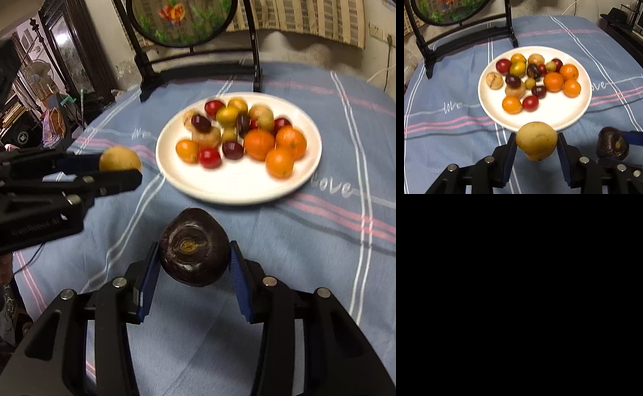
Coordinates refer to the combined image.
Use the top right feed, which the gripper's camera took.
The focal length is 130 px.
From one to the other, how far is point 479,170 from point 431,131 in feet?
0.883

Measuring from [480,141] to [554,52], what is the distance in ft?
0.962

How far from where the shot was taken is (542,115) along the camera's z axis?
0.252 m

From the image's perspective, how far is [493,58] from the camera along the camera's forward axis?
1.281ft

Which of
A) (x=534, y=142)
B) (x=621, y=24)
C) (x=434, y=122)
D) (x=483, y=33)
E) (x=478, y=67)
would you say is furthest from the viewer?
(x=621, y=24)

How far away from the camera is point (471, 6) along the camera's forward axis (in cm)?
31.7

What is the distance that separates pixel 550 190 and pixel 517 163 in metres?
0.076

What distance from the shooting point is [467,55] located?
16.02 inches

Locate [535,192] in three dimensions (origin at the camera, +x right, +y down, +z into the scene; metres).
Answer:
(0.016, 0.161, 0.171)

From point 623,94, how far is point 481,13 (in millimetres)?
1109

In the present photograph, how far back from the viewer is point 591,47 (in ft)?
1.245

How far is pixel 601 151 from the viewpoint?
109 millimetres

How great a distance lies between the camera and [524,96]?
0.283m

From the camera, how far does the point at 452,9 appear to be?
29.7cm

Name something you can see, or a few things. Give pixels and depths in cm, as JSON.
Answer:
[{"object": "white plate", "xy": [557, 116], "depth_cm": 24.8}, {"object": "yellow fruit", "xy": [536, 140], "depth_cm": 9.9}]

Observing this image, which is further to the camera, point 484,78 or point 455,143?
point 484,78

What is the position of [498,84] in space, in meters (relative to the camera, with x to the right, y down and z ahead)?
(-0.057, -0.028, 0.284)

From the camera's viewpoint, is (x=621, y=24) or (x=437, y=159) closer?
(x=437, y=159)
